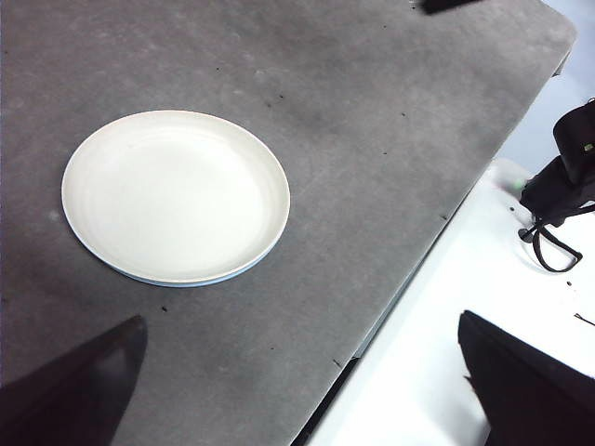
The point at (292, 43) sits 0.588 m from the camera.
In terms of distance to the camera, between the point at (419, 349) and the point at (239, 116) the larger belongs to the point at (239, 116).
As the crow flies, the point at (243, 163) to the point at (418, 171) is 0.217 m.
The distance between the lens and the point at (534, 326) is 0.439 m.
